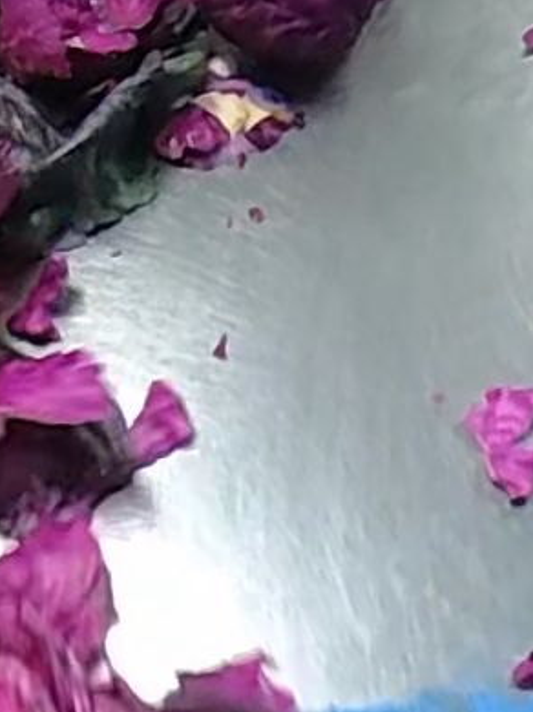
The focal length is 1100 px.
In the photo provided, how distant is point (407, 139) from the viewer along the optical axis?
62.7 cm

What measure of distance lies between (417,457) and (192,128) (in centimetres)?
21.4

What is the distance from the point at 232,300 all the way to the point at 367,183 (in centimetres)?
10.6

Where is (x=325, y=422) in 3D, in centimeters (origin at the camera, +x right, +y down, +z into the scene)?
(2.7, 3.0, 53.4)

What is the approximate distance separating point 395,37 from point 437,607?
34.2 cm

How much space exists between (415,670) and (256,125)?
11.66 inches

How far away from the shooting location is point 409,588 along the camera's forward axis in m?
0.496

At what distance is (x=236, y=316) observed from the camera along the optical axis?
0.562 m

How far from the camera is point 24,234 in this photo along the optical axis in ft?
1.864

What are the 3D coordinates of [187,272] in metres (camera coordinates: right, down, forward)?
(-0.041, -0.043, 0.574)

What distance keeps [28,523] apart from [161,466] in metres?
0.065

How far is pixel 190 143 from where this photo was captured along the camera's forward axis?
607mm

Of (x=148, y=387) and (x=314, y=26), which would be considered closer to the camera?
(x=148, y=387)

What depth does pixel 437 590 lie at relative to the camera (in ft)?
1.630

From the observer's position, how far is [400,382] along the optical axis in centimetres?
54.9

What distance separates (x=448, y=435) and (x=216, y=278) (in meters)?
0.137

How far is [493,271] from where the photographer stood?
58.6 cm

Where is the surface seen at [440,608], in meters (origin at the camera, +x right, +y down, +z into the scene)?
(0.070, 0.102, 0.493)

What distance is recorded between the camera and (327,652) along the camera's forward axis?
0.480m
